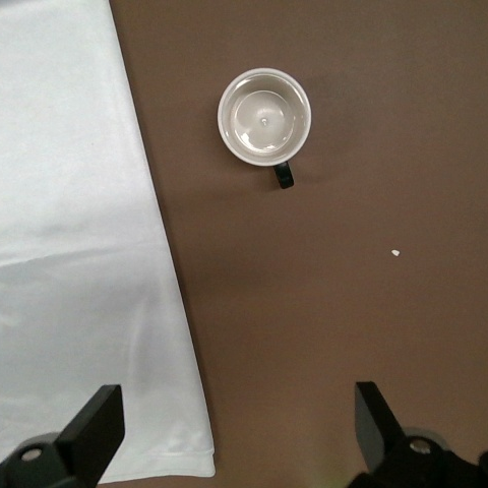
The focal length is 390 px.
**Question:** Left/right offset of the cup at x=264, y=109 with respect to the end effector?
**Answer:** Right: 13 millimetres.

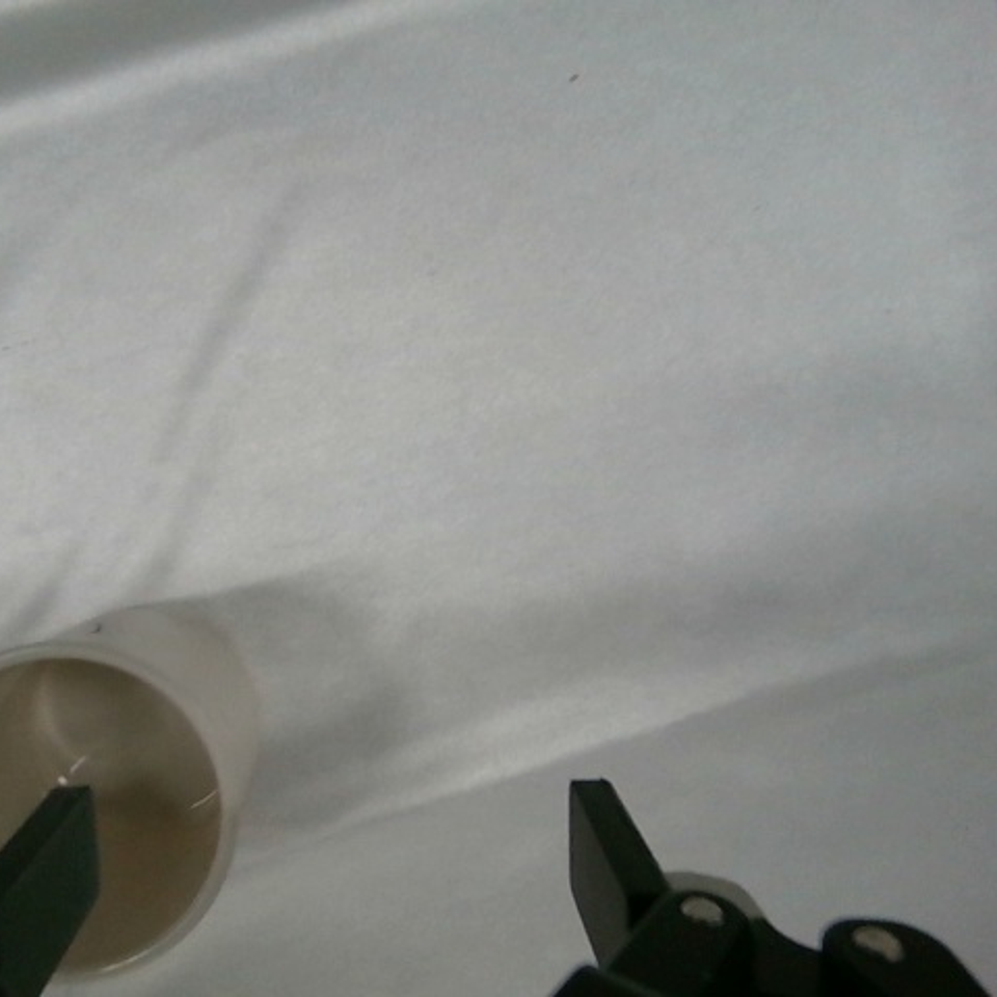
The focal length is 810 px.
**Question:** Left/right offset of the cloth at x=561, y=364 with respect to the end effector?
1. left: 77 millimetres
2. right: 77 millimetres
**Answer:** 2

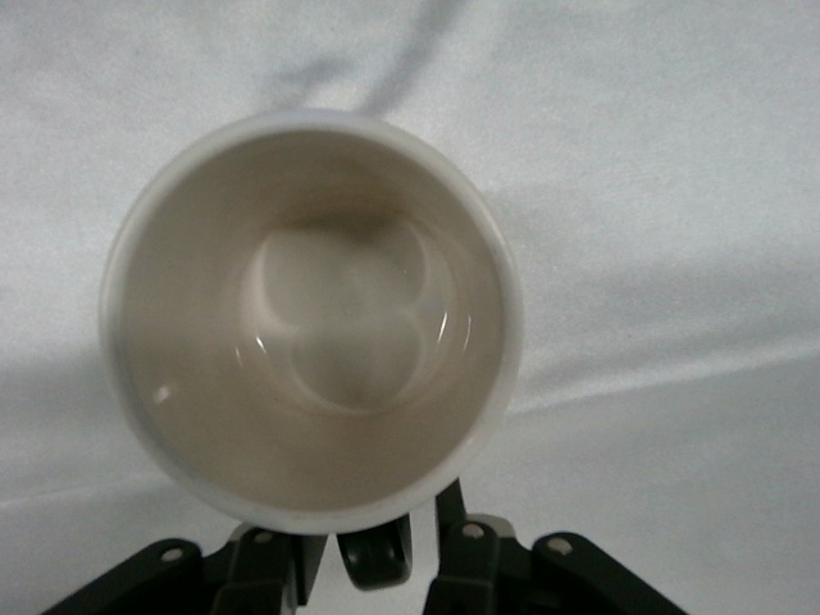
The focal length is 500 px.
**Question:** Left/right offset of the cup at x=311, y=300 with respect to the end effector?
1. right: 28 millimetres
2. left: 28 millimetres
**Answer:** 2

